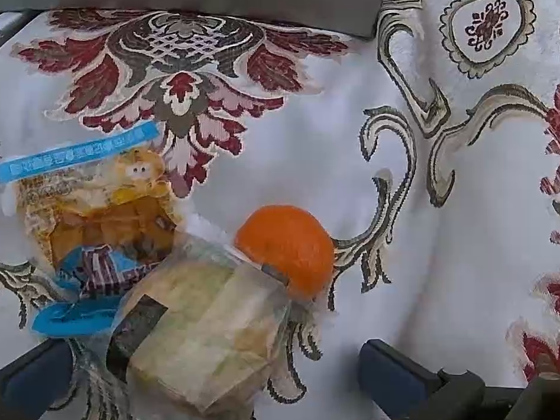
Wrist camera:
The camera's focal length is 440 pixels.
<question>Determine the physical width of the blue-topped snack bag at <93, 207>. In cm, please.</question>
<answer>That'd be about 6.0 cm.</answer>
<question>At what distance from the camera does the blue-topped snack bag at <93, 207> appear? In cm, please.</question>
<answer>17.3 cm or so.</answer>
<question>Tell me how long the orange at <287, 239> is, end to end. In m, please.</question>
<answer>My estimate is 0.036 m.</answer>
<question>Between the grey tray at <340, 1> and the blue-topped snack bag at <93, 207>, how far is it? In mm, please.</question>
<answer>Roughly 163 mm in a straight line.</answer>
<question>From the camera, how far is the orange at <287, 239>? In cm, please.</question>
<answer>Roughly 14.8 cm from the viewpoint.</answer>
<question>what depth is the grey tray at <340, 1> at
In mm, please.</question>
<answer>Somewhere near 201 mm.</answer>
